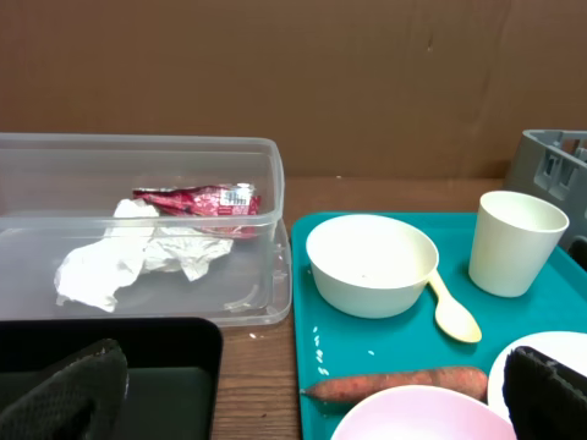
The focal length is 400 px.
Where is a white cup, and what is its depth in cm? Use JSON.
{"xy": [524, 236], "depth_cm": 33.5}
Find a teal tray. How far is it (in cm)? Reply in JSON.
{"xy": [360, 346], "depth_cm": 32.0}
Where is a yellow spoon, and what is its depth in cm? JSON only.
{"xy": [455, 319], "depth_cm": 33.8}
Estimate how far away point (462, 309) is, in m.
0.348
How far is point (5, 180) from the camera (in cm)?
42.3
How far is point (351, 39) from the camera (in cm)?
53.3
